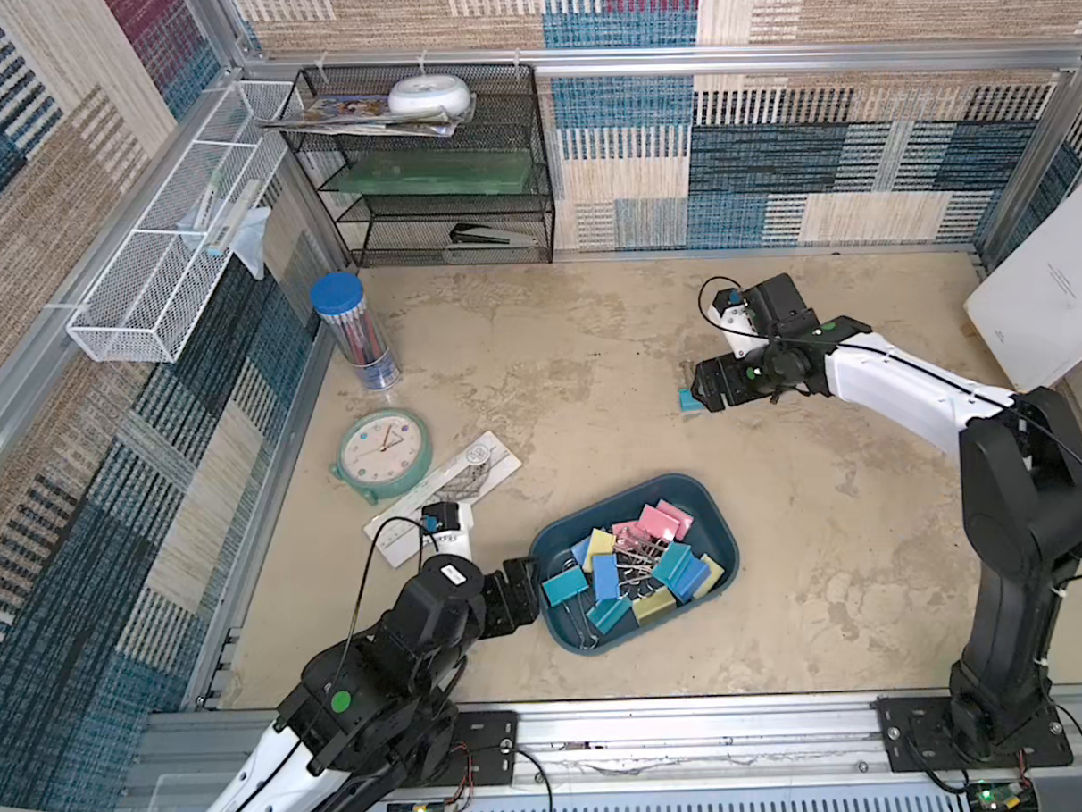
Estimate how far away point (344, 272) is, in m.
1.239
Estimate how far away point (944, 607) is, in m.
0.847
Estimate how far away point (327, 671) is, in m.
0.554
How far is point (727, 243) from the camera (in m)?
1.263
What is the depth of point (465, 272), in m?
1.210
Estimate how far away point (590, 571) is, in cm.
83.3
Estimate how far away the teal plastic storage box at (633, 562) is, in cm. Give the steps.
Edges: (609, 497), (657, 626)
True size ≈ 16.2 cm
Apparent size = sqrt((657 - 609)^2 + (626 - 497)^2) = 138 px
Focal length ≈ 680 px
Distance = focal length * true size / apparent size = 680 * 16.2 / 138 = 79.8 cm
